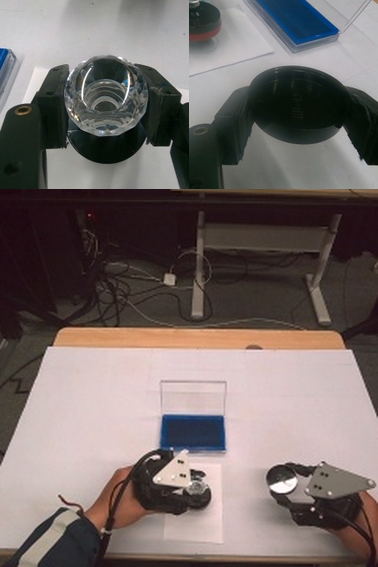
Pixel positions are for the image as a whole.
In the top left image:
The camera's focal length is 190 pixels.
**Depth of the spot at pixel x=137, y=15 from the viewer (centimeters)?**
19.9 centimeters

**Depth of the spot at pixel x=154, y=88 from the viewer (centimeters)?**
8.8 centimeters

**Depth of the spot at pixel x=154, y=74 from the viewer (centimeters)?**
10.2 centimeters

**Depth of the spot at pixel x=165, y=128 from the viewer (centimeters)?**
8.8 centimeters

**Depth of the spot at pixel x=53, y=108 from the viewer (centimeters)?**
8.2 centimeters

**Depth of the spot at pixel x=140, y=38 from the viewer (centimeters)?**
18.5 centimeters

